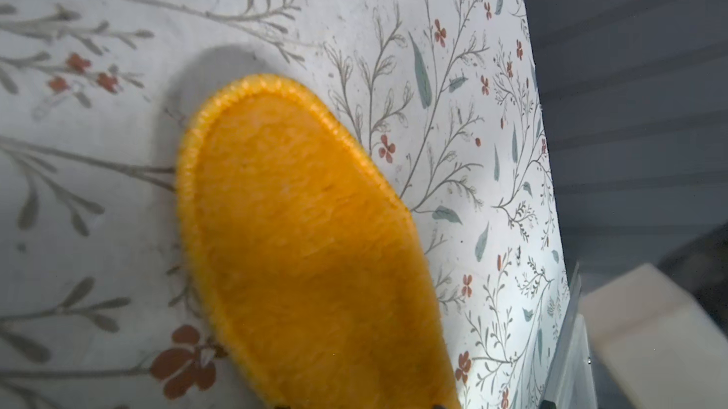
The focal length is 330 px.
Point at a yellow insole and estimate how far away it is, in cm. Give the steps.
Location: (306, 258)
Edge pixels: (243, 371), (418, 241)
Size in pixels = √((418 - 243)² + (371 - 241)²) = 218 px
True size ≈ 8.0 cm
Distance = focal length × true size / size in pixels = 330 × 8.0 / 218 = 12.1 cm
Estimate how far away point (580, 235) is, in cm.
43.9
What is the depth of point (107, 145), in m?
0.076
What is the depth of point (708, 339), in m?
0.072
